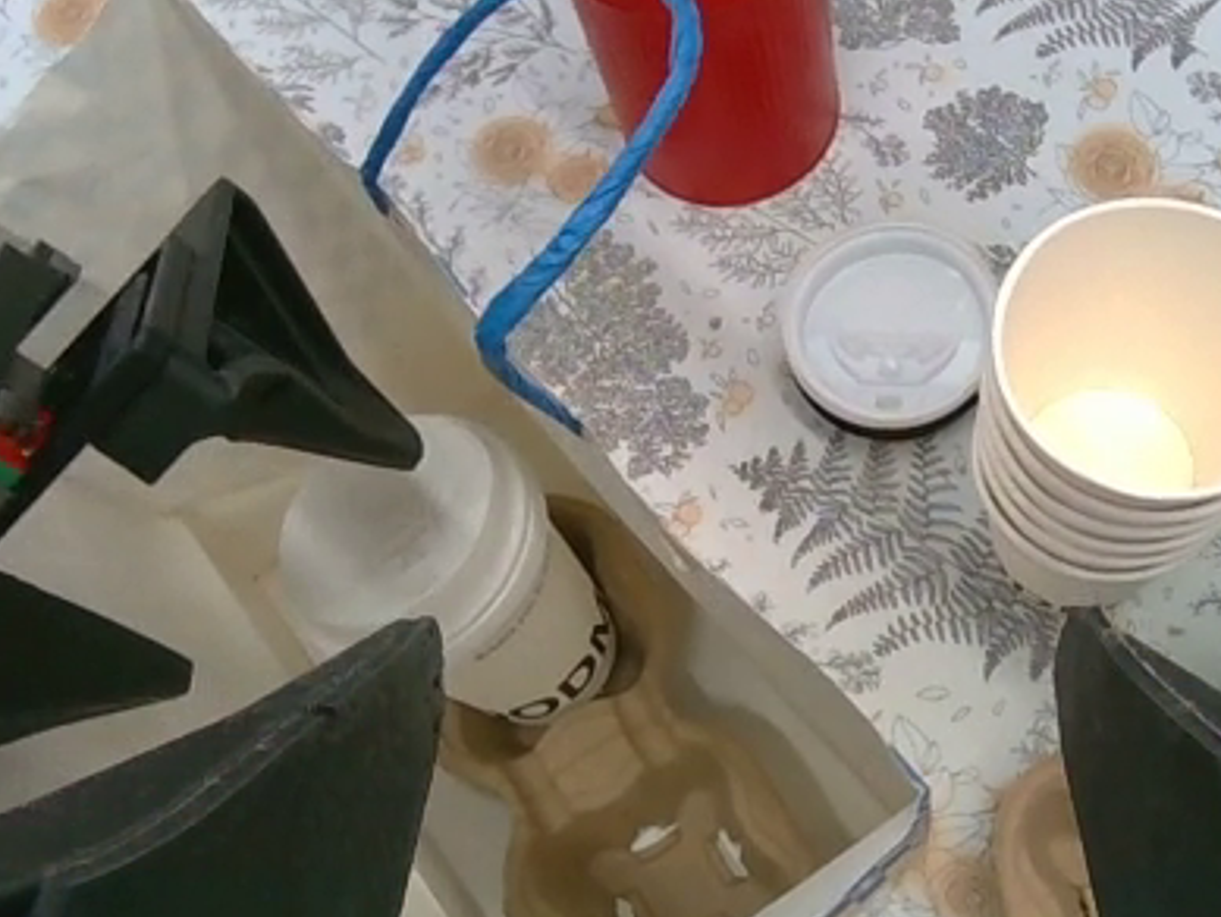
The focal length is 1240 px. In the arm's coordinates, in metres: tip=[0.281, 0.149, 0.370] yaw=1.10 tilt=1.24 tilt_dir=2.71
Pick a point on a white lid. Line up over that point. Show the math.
White lid: pixel (889, 303)
Going straight down, the gripper lands at: (864, 865)
Error right in the picture: about 0.018 m
Error up in the picture: about 0.226 m
Picture right, in the arm's axes = (cos(yaw), sin(yaw)) = (cos(1.10), sin(1.10)) = (0.454, 0.891)
Picture up, in the arm's axes = (-sin(yaw), cos(yaw)) = (-0.891, 0.454)
Move = error right * picture right + error up * picture up = 0.018 * (0.454, 0.891) + 0.226 * (-0.891, 0.454) = (-0.193, 0.119) m
New position = tip + move = (0.281, 0.149) + (-0.193, 0.119) = (0.088, 0.268) m
Distance to move = sqrt((-0.193)^2 + 0.119^2) = 0.227 m
Lined up already (within 0.02 m)? 0.227 >= 0.02, so no
